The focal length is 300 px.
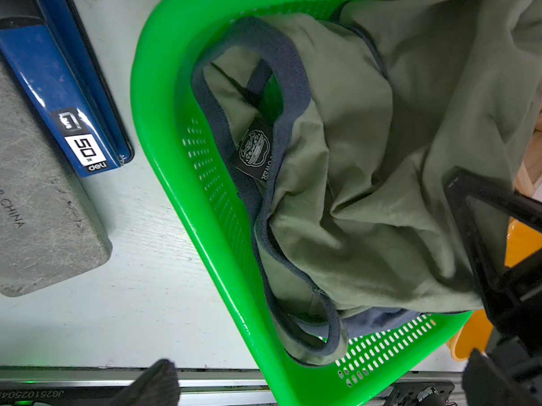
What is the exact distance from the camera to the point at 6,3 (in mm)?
164

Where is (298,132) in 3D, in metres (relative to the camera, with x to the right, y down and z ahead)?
(0.017, -0.038, 0.172)

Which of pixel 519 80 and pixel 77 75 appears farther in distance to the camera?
pixel 77 75

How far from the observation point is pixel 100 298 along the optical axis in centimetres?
28.9

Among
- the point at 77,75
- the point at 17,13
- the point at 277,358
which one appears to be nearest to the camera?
the point at 17,13

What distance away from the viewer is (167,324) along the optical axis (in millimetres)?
319

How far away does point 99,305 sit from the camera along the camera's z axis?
291 mm

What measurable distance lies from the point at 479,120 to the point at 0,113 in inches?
10.36

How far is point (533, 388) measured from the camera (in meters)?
0.122

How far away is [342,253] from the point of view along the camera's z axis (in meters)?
0.188

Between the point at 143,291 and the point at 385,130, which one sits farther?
the point at 143,291

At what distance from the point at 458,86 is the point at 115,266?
0.288 meters

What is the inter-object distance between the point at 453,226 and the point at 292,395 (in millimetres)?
198

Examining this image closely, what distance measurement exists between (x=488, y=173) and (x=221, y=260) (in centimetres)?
16.4

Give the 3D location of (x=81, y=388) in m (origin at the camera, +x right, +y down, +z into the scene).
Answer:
(-0.172, 0.163, 0.316)

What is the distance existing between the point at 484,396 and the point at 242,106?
0.639 feet

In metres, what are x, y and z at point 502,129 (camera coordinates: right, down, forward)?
(0.129, -0.039, 0.148)

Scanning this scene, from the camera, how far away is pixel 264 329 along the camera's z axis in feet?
0.754

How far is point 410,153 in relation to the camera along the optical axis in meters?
0.173

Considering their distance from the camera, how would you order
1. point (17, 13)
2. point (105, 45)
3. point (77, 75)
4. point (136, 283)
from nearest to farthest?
point (17, 13) → point (77, 75) → point (105, 45) → point (136, 283)

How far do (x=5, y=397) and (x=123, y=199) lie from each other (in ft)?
0.606

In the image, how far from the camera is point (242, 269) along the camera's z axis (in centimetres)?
22.0

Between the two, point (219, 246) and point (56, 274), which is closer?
point (219, 246)
